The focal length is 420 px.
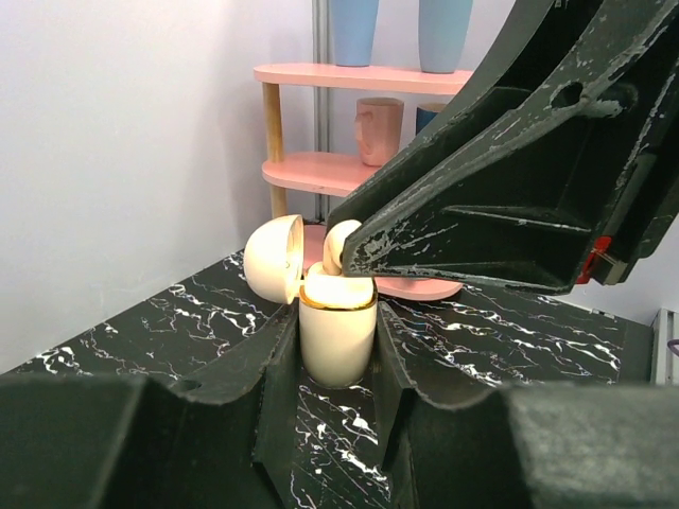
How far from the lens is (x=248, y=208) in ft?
2.867

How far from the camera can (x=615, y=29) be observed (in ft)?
0.357

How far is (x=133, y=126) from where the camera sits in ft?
2.011

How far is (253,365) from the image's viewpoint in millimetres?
87

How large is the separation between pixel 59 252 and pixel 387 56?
0.661 m

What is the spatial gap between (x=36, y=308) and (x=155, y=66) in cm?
39.2

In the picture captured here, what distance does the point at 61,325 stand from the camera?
2.032 ft

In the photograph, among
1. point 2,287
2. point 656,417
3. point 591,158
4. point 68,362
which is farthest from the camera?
point 68,362

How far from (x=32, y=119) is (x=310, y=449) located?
0.527 meters

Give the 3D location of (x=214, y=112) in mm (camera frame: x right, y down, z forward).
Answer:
(-222, -256, 725)

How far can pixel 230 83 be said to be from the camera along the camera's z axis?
732 millimetres

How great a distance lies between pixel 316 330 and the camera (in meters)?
0.111

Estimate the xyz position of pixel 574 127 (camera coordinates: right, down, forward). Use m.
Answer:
(0.070, -0.039, 0.124)

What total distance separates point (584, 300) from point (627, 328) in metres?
0.097

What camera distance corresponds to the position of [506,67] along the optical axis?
0.453ft

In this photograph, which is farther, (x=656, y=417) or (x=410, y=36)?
(x=410, y=36)

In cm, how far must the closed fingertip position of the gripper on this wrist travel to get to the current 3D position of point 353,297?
3.9

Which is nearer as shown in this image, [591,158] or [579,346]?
[591,158]

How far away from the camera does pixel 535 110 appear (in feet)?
0.387

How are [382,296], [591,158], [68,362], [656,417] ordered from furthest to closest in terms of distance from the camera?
[382,296]
[68,362]
[591,158]
[656,417]

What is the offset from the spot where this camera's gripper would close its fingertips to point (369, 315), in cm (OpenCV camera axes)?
(1.0, -0.4, -3.6)

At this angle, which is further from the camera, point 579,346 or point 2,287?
point 579,346

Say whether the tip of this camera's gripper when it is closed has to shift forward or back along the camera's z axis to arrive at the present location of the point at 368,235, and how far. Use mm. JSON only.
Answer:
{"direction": "back", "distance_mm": 21}

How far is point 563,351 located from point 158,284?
2.252 ft

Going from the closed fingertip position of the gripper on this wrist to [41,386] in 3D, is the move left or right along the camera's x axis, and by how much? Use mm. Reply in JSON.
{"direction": "left", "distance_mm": 23}

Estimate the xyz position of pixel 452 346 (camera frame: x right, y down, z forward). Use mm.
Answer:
(171, 135, 633)

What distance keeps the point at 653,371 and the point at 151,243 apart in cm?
80.8
